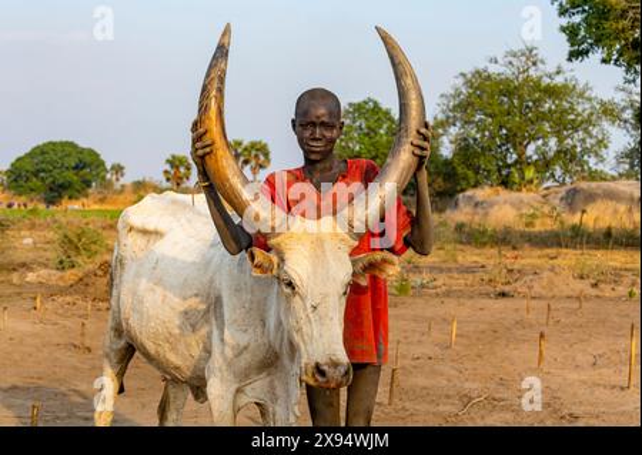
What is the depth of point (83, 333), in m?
9.707
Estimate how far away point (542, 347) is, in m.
9.043
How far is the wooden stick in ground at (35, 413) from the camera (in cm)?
590.2
